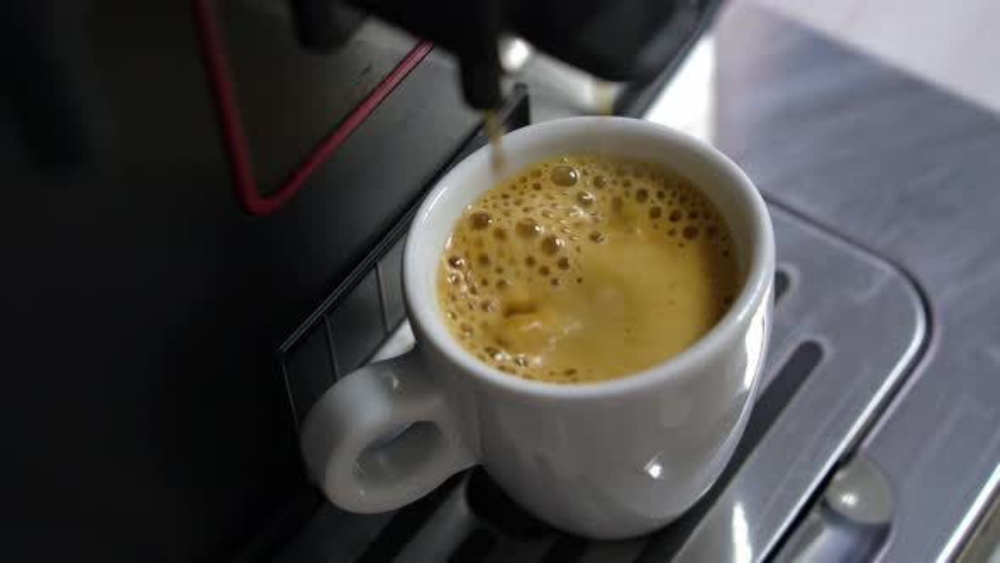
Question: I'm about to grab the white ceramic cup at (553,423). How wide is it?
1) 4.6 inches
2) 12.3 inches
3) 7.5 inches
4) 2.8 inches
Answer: 4

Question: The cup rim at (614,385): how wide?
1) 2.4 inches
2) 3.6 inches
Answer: 1

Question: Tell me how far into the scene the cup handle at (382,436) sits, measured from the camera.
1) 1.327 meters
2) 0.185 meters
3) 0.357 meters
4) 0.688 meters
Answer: 3

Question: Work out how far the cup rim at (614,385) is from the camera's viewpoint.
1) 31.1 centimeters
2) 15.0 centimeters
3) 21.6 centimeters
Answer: 1

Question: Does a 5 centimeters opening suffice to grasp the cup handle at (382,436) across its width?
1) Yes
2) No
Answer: 1

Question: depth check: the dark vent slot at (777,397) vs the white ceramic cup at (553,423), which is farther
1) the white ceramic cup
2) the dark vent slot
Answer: 2

